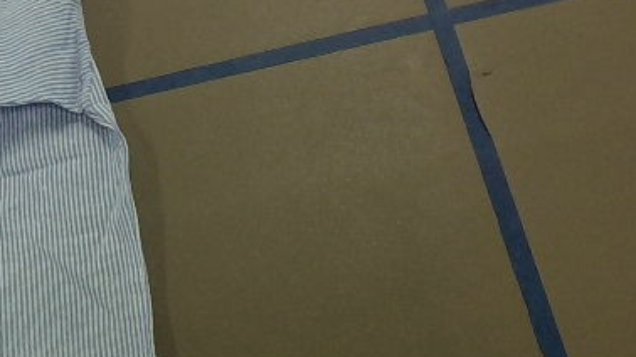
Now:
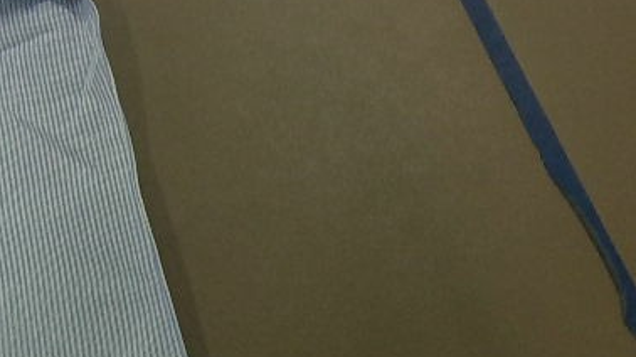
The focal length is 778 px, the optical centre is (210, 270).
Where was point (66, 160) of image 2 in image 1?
[84, 301]
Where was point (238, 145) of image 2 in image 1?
[253, 308]
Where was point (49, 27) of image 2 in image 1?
[78, 152]
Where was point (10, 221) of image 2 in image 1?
out of view
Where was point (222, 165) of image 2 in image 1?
[237, 328]
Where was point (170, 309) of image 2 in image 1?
out of view
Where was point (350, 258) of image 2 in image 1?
out of view
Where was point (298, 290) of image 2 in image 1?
out of view
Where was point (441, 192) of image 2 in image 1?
out of view
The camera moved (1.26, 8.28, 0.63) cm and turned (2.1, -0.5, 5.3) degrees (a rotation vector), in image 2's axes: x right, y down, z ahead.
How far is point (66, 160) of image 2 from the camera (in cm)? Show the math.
Same point in image 1: (84, 301)
Lens distortion: small
Without the rotation = (84, 301) rotated by (-2.1, 0.5, -5.3) degrees = (95, 341)
Parallax in y = 341 - 160 = 181 px
Pixels from centre = 341 - 270 = 71 px
Depth = (focal length * move down - pixels from centre * move ahead) / parallax = (778 * 8.28 - 71 * 0.63) / 181 = (6441.84 - 44.73) / 181 = 6397.11 / 181 = 35.3 cm
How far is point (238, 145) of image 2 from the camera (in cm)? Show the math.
Same point in image 1: (253, 308)
Lens distortion: small
Without the rotation = (253, 308) rotated by (-2.1, 0.5, -5.3) degrees = (265, 332)
Parallax in y = 332 - 145 = 187 px
Pixels from centre = 332 - 270 = 62 px
Depth = (focal length * move down - pixels from centre * move ahead) / parallax = (778 * 8.28 - 62 * 0.63) / 187 = (6441.84 - 39.06) / 187 = 6402.78 / 187 = 34.2 cm
